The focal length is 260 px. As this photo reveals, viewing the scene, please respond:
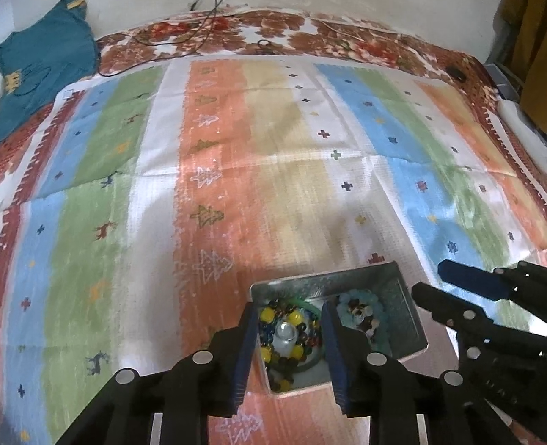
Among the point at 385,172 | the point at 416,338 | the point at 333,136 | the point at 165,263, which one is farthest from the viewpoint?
the point at 333,136

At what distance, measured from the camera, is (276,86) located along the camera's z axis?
1.613 feet

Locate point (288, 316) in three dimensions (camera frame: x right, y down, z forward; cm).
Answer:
(1.4, 9.2, 24.2)

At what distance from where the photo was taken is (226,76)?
50.2 centimetres

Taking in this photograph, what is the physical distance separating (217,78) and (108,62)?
0.417m

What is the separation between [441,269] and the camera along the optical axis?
159 mm

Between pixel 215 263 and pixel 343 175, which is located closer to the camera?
pixel 215 263

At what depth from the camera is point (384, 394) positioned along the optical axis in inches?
2.15

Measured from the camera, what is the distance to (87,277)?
0.243 metres

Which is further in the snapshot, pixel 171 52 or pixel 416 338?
pixel 171 52

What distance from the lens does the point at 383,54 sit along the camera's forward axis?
27.16 inches

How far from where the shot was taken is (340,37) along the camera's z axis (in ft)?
2.260

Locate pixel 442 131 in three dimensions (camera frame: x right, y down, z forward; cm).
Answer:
(39.3, -22.6, 49.7)

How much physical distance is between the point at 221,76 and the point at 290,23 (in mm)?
430

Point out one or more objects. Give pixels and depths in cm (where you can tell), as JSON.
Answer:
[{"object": "striped cloth", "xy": [208, 205], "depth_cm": 31.7}, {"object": "floral bedspread", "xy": [327, 35], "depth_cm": 68.5}, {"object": "small metal tin", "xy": [397, 294], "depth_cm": 21.8}, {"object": "teal garment", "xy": [43, 65]}, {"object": "pale blue bead bracelet", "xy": [363, 299]}]

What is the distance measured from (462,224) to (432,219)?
68 mm

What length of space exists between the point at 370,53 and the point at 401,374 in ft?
2.991

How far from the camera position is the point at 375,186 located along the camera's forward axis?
0.354 m
